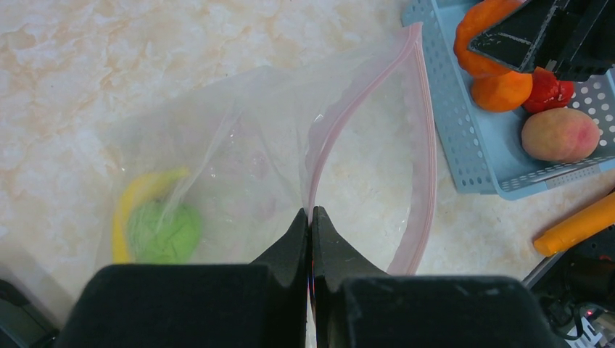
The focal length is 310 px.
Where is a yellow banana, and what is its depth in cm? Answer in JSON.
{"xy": [134, 199], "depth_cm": 35.5}
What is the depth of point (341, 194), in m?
0.40
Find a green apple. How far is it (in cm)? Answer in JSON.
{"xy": [162, 233], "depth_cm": 35.3}
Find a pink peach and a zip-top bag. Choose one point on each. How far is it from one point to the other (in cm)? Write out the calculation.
Pink peach: pixel (560, 134), depth ≈ 39.1 cm
Zip-top bag: pixel (238, 159), depth ≈ 38.3 cm
Gap across the image ≈ 40.5 cm
Depth gap = 39.1 - 38.3 = 0.8 cm
Distance = sqrt(gap across the image^2 + depth gap^2) = sqrt(40.5^2 + 0.8^2) = 40.5 cm
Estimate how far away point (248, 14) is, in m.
0.41
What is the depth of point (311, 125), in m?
0.40
